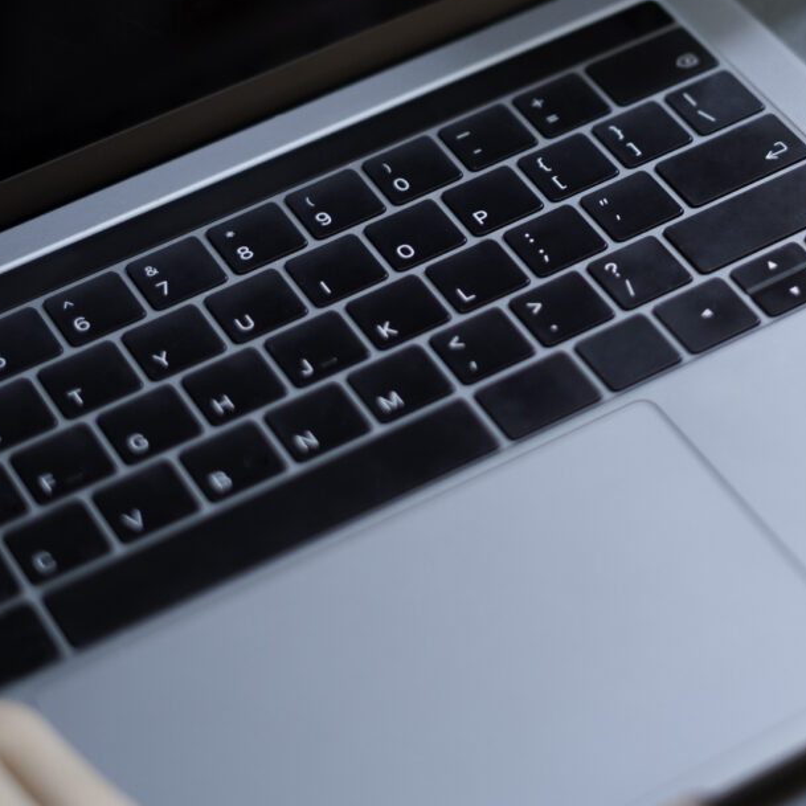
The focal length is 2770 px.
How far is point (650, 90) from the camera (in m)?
0.604
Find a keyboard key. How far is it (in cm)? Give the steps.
Location: (266, 524)
Edges: (60, 622), (482, 422)
Size in the image = √((482 − 60)² + (622 − 422)²) = 467 px
Actual size ≈ 9.0 cm
Distance from the camera = focal length × actual size ÷ size in the image = 2770 × 9.0 ÷ 467 = 53.4 cm
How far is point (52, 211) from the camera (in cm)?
59.1
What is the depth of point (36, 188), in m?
0.587
